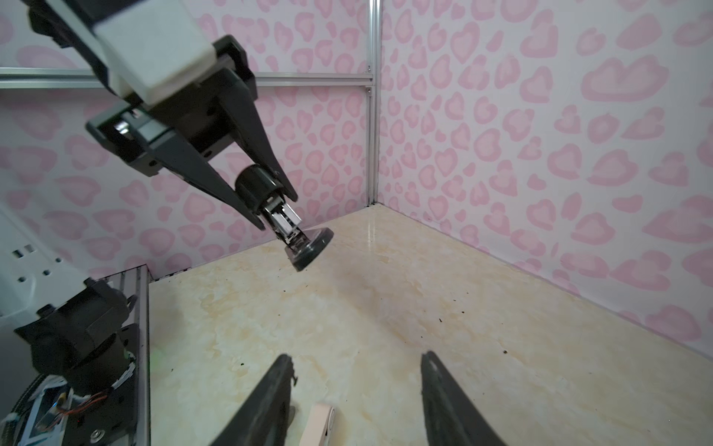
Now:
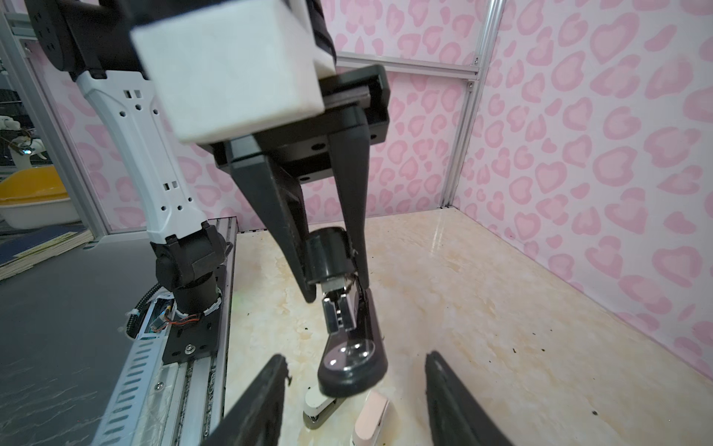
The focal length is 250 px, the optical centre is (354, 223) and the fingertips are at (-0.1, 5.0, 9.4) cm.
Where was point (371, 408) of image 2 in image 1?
[316, 420]
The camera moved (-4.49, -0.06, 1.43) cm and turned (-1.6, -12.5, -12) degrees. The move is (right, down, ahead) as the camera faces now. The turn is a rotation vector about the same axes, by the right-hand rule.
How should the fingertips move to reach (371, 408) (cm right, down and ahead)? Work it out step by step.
In image 1: (316, 420)
Lens distortion: small
With the camera's turn undone = (316, 420) rotated by (1.6, 12.5, 12) degrees = (333, 398)
Disparity in x = 333 − 371 = -38 px
Pixels from centre = 333 − 354 = -21 px
Depth = (focal length × move right − pixels from centre × move ahead) / disparity = (250 × (-4.49) − (-21) × 1.43) / (-38) = (-1122.5 − (-30.03)) / (-38) = -1092.47 / (-38) = 28.7 cm
Right of the camera ≈ 2.0 cm
Down from the camera ≈ 19.9 cm
From the fingertips = (right, down, depth) − fingertips = (2.0, 19.9, 28.7) − (-0.1, 5.0, 9.4) = (2.1, 14.9, 19.3) cm
If I closed now, would that point be between the fingertips? no
